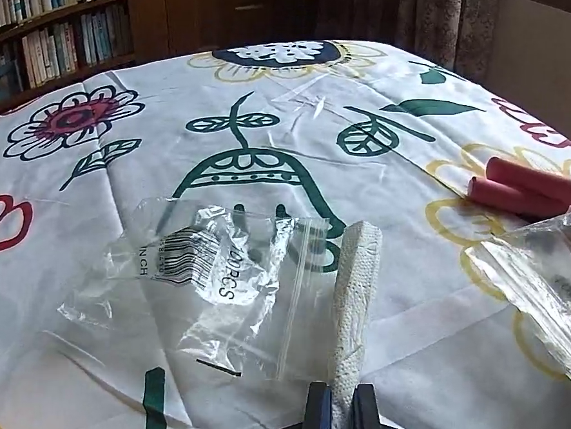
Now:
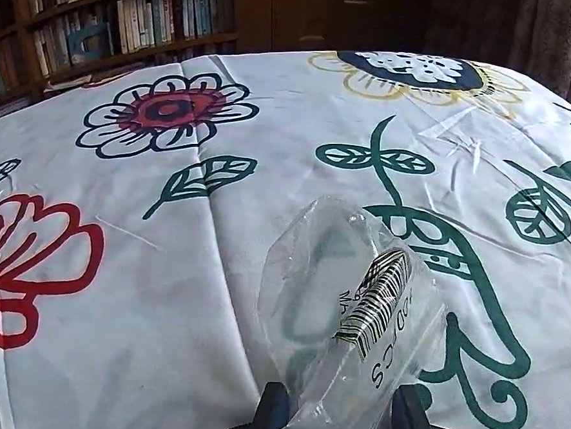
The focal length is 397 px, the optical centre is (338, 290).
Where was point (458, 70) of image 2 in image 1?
[318, 49]
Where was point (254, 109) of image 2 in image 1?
[141, 106]
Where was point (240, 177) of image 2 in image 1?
[129, 150]
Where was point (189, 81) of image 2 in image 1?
[90, 95]
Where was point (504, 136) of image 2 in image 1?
[348, 90]
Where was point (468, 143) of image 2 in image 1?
[314, 100]
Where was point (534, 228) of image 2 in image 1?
[362, 147]
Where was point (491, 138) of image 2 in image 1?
[336, 93]
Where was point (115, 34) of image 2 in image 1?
[22, 71]
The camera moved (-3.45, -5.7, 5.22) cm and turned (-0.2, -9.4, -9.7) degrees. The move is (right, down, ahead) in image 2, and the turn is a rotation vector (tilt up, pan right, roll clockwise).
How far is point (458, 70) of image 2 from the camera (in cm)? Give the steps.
In image 1: (318, 49)
Lens distortion: too large to triangulate
Depth by eye: about 37.0 cm
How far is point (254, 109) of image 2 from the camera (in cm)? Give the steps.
In image 1: (141, 106)
Lens distortion: too large to triangulate
Depth by eye: about 26.7 cm
